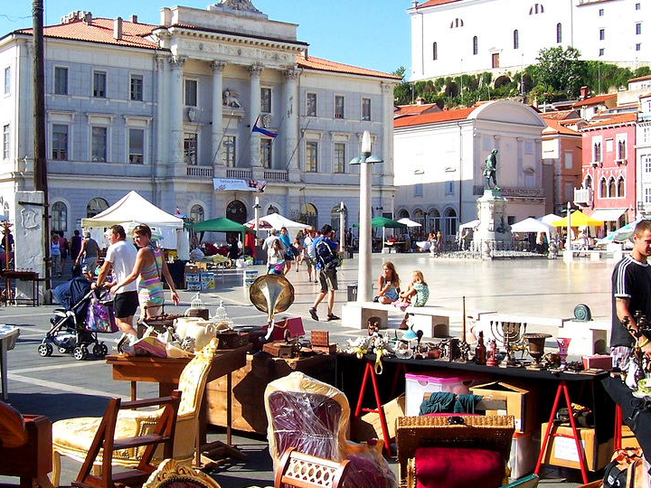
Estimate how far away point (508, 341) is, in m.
6.762
